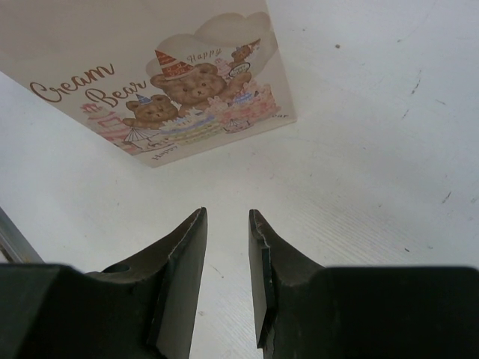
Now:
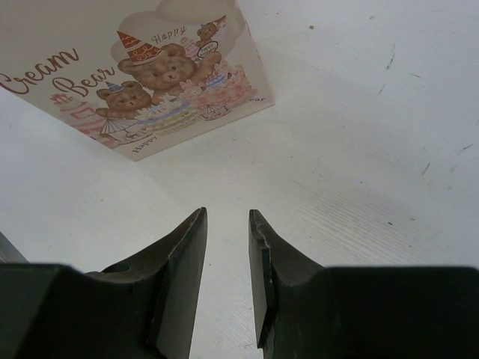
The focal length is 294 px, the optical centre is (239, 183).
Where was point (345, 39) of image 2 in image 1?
[371, 60]
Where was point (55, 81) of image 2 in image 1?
[87, 91]
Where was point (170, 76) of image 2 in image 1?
[199, 92]
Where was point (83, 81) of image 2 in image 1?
[114, 92]
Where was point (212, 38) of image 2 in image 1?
[245, 59]
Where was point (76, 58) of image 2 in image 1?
[112, 72]
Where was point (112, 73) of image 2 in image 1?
[144, 87]
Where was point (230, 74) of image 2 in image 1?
[257, 92]
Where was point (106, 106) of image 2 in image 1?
[133, 117]
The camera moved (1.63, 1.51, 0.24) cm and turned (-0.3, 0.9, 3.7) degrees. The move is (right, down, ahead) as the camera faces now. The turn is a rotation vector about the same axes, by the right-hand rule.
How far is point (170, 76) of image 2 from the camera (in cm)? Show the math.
Same point in image 1: (199, 92)
Lens distortion: small
With the camera's turn undone = (199, 92) rotated by (0.3, -0.9, -3.7) degrees = (188, 93)
Parallax in x = 188 - 170 = 18 px
Pixels from centre = 188 - 239 = -51 px
Depth = (focal length * move right - pixels from centre * move ahead) / parallax = (294 * 1.63 - (-51) * 0.24) / 18 = (479.22 - (-12.24)) / 18 = 491.46 / 18 = 27.3 cm
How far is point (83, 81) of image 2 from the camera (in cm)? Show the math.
Same point in image 1: (114, 92)
Lens distortion: small
With the camera's turn undone = (114, 92) rotated by (0.3, -0.9, -3.7) degrees = (103, 98)
Parallax in x = 103 - 83 = 20 px
Pixels from centre = 103 - 239 = -136 px
Depth = (focal length * move right - pixels from centre * move ahead) / parallax = (294 * 1.63 - (-136) * 0.24) / 20 = (479.22 - (-32.64)) / 20 = 511.86 / 20 = 25.6 cm
